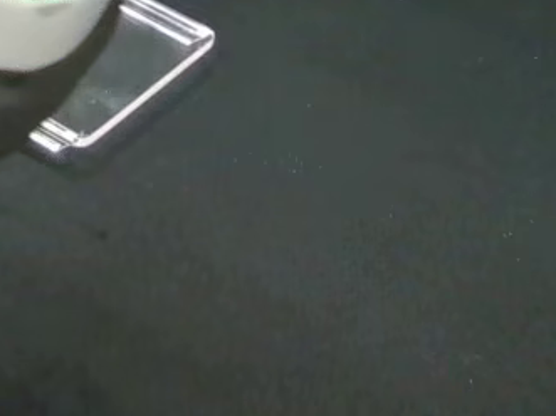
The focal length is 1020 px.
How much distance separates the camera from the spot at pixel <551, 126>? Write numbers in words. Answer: Forty-four centimetres.
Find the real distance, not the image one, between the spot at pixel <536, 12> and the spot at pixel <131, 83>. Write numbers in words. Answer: Twenty centimetres.
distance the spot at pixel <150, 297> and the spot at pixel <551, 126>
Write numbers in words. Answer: Twenty centimetres.
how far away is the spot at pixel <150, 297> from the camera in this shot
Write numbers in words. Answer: Thirty-three centimetres.
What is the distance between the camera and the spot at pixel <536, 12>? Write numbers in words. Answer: Fifty centimetres.
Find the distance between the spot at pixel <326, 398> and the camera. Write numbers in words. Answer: Thirty-one centimetres.
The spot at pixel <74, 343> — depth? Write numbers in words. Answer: Thirty-one centimetres.
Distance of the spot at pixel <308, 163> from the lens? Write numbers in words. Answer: Thirty-nine centimetres.
